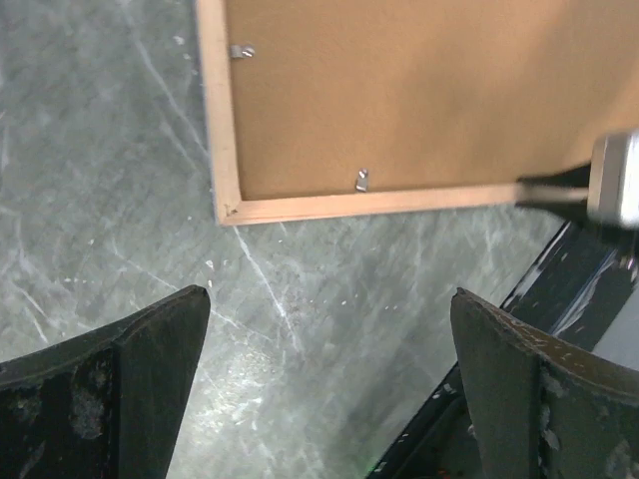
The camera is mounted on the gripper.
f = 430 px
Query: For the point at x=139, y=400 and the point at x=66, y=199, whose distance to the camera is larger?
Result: The point at x=66, y=199.
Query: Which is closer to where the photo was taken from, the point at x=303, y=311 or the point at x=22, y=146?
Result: The point at x=22, y=146.
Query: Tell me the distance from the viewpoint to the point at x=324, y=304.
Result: Roughly 32.2 cm.
